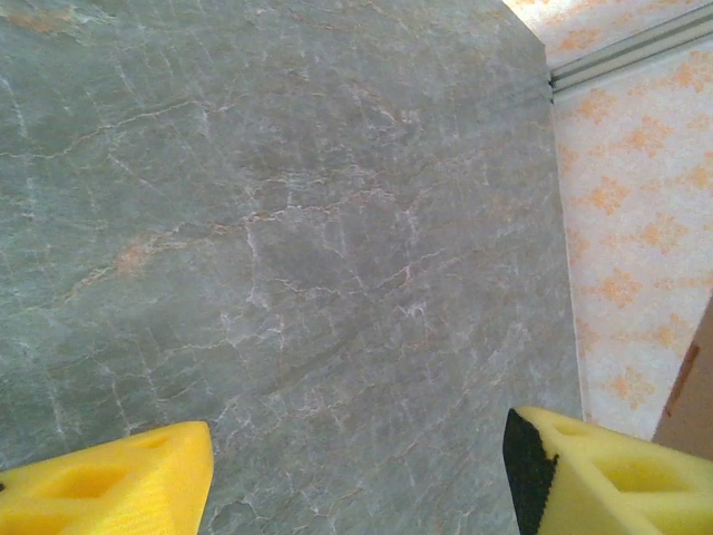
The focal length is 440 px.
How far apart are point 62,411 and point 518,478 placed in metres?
0.165

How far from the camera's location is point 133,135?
196 mm

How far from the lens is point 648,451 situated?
0.225 ft

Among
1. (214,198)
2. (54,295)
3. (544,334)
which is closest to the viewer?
(54,295)

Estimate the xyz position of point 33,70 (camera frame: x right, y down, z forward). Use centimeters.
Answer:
(-12.5, -7.8, 17.2)

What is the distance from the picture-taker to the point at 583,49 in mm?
646

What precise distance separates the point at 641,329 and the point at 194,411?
634 mm

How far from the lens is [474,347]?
389 millimetres

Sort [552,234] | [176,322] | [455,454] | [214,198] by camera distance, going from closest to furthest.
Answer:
[176,322] < [214,198] < [455,454] < [552,234]

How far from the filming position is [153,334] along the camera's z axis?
193 millimetres

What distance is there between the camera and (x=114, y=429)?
178 millimetres

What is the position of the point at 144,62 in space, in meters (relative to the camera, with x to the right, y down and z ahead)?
(-0.097, -0.096, 0.203)

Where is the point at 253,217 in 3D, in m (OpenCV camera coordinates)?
(-0.053, -0.027, 0.238)

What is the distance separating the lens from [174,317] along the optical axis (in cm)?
20.1

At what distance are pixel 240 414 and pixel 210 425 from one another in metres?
0.016

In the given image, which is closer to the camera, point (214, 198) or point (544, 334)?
point (214, 198)

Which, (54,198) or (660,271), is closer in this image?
(54,198)

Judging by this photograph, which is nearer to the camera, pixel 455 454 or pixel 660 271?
pixel 455 454

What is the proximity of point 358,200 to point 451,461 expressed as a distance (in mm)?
218

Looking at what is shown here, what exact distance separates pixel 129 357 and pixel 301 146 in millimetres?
153

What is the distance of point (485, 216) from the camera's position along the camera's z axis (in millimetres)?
431

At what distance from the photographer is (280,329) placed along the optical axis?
24.2cm

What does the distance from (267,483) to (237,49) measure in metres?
0.234
